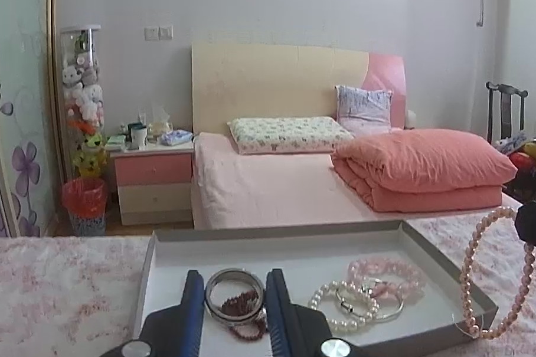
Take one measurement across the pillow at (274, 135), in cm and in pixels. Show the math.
Physical size: about 66.5 cm
Opposite edges: (233, 136), (352, 134)
Size in pixels = sqrt((352 - 233)^2 + (136 - 134)^2) = 119 px
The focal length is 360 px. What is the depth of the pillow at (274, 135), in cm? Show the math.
Depth = focal length * physical size / size in pixels = 360 * 66.5 / 119 = 201.2 cm
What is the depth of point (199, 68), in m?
2.097
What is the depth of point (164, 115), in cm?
220.5
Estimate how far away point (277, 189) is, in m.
1.459
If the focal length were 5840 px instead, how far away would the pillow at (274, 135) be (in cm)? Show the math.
Depth = focal length * physical size / size in pixels = 5840 * 66.5 / 119 = 3263.5 cm
